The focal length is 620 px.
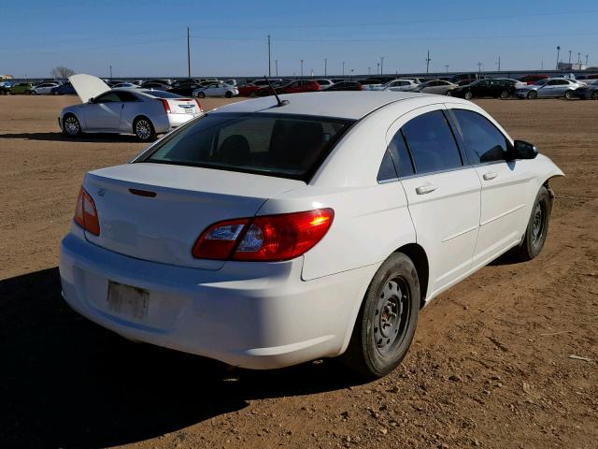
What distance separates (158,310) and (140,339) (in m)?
0.24

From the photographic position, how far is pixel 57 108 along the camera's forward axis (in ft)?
118

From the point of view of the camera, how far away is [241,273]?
298cm

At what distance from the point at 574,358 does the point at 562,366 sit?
16cm

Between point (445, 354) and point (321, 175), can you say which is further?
point (445, 354)

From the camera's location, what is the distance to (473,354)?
4.02 metres

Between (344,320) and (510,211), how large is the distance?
2559 mm

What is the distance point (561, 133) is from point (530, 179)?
1445 cm

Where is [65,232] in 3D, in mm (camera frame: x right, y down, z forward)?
(-2651, 90, 7004)

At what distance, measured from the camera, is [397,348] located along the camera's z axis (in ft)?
12.5

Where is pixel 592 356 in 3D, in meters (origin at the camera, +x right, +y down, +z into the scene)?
(1.91, 0.86, 4.00)

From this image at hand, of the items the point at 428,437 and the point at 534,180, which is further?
the point at 534,180

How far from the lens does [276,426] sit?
3.23m

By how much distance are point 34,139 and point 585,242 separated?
1552 cm

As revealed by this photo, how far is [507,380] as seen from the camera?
3.69 meters

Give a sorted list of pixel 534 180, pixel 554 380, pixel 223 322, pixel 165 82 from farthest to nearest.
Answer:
pixel 165 82 → pixel 534 180 → pixel 554 380 → pixel 223 322

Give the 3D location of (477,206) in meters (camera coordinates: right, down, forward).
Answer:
(1.32, -0.13, 4.53)

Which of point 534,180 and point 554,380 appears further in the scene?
point 534,180

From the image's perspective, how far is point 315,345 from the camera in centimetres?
316

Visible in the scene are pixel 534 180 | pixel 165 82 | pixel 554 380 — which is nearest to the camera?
pixel 554 380

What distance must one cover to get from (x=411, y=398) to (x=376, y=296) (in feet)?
2.03

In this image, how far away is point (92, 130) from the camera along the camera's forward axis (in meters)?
18.0

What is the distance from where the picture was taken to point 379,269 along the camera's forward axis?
136 inches
